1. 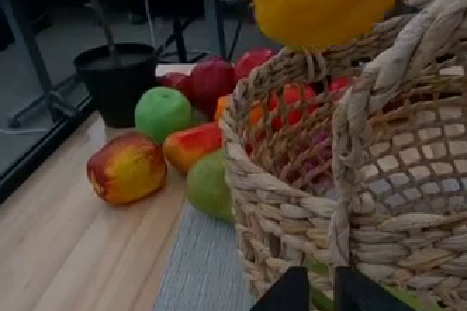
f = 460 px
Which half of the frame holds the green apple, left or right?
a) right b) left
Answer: b
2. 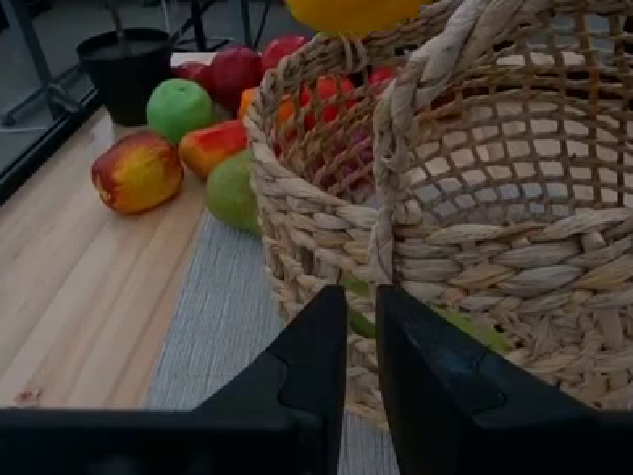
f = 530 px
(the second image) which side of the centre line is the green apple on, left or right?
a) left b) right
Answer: a
